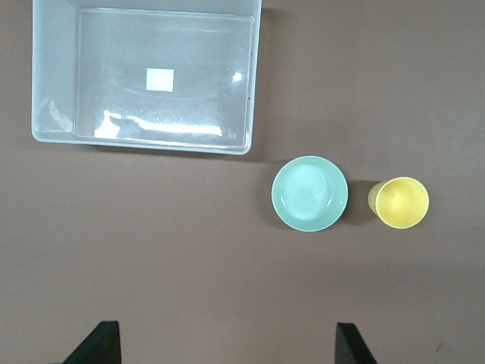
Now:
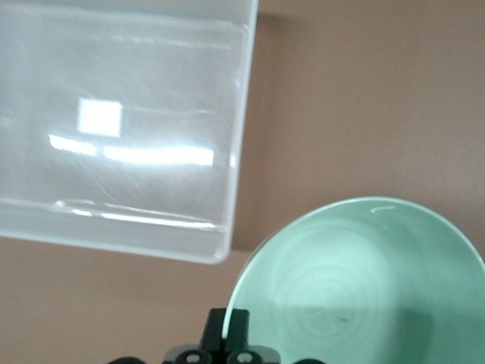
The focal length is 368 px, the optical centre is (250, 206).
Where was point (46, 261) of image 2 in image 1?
[127, 176]
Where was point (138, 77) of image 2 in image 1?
[184, 52]
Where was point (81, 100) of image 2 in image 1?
[147, 69]
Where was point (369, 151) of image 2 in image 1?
[333, 94]
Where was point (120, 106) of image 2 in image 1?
[173, 72]
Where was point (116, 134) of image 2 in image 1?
[171, 90]
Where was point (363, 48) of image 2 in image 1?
[327, 28]
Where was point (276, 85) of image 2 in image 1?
[273, 54]
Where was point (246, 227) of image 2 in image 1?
[257, 146]
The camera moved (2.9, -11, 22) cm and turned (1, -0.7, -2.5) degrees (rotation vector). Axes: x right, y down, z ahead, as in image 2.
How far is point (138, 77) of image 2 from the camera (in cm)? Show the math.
Same point in image 1: (184, 52)
Lens distortion: small
Corrected for the turn = (184, 52) rotated by (-1, 0.7, 2.5) degrees = (196, 57)
Parallax in x = 196 − 138 = 58 px
Pixels from centre = 196 − 250 = -54 px
Depth = (focal length × move right − pixels from centre × move ahead) / parallax = (368 × 2.9 − (-54) × 22) / 58 = (1067.2 − (-1188)) / 58 = 2255.2 / 58 = 38.9 cm
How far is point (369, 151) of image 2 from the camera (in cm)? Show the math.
Same point in image 1: (333, 94)
Lens distortion: small
Corrected for the turn = (333, 94) rotated by (-1, 0.7, 2.5) degrees = (342, 104)
Parallax in y = 104 − 151 = -47 px
Pixels from centre = 104 − 206 = -102 px
Depth = (focal length × move down − pixels from centre × move ahead) / parallax = (368 × (-11) − (-102) × 22) / (-47) = (-4048 − (-2244)) / (-47) = -1804 / (-47) = 38.4 cm
